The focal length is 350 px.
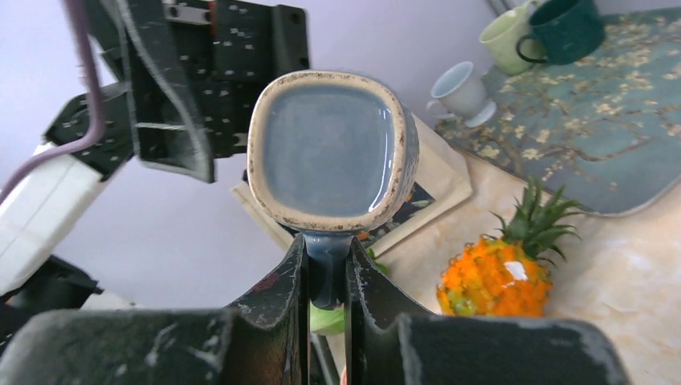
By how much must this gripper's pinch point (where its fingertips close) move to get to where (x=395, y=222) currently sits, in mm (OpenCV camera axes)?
(95, 26, 433)

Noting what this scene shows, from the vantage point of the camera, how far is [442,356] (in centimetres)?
3.2

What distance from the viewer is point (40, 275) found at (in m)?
0.38

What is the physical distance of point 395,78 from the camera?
723 mm

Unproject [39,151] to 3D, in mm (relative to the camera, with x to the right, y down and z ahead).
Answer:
(-253, -36, 289)

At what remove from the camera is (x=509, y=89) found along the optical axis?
64.4 centimetres

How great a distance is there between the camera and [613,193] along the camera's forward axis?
382 mm

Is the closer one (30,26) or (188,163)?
(188,163)

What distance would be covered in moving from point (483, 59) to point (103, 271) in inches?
36.01

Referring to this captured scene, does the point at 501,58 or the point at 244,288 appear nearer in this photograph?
the point at 501,58

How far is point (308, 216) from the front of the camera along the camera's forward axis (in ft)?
0.31

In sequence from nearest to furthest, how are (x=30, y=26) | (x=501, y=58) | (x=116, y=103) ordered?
(x=116, y=103), (x=30, y=26), (x=501, y=58)

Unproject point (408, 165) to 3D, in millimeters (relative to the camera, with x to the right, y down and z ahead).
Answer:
(18, -8, 93)

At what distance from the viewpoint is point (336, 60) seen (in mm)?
680

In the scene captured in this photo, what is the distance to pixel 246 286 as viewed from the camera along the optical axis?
0.78m

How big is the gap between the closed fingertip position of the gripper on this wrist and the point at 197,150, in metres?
0.08

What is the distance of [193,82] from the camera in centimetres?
22.0

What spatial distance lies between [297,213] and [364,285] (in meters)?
0.03

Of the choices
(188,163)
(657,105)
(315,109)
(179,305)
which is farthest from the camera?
(179,305)

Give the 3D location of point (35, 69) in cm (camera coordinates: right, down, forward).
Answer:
(-47.9, -19.7, 53.9)

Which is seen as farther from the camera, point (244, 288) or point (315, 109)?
point (244, 288)

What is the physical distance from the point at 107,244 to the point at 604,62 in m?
0.91

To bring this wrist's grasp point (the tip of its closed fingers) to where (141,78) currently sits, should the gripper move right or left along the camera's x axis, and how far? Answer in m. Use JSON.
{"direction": "left", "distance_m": 0.109}

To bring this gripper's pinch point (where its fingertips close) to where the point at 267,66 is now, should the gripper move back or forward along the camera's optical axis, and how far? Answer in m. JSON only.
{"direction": "forward", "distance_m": 0.090}

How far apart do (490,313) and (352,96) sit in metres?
0.29

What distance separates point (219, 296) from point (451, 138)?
0.60 m

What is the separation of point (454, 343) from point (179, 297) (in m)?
0.83
